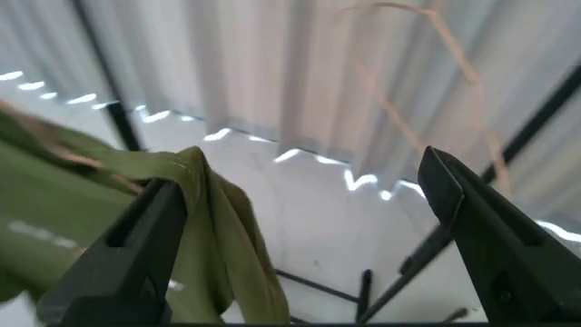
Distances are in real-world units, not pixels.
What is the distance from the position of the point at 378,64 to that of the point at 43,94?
190.3cm

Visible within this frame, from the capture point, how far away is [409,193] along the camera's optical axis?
1472mm

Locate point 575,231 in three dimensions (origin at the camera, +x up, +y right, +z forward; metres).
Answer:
(-0.307, 1.285, 1.300)

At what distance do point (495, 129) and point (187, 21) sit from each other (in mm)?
1269

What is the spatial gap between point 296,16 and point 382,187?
2.884 ft

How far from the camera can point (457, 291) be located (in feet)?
3.817

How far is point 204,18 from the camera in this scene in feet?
3.879

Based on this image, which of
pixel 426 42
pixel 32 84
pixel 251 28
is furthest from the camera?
pixel 32 84

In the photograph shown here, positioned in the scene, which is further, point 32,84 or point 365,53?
point 32,84

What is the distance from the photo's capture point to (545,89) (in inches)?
36.88

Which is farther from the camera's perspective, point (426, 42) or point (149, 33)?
point (149, 33)

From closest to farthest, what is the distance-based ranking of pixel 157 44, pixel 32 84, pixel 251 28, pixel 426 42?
pixel 426 42, pixel 251 28, pixel 157 44, pixel 32 84

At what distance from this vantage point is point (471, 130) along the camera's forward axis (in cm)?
113.7

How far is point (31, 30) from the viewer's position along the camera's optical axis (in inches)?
56.60

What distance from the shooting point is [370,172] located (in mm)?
1452

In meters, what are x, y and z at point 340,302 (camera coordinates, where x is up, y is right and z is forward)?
(-0.522, 0.196, 1.091)

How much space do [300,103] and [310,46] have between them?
0.917 ft

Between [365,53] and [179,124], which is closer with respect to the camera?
[365,53]

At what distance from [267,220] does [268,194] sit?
139mm

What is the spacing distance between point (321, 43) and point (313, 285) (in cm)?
92.2

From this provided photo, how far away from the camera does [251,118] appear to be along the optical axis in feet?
5.053

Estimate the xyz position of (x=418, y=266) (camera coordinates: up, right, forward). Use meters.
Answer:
(-0.233, 0.292, 0.657)

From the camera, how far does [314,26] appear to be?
1070 millimetres
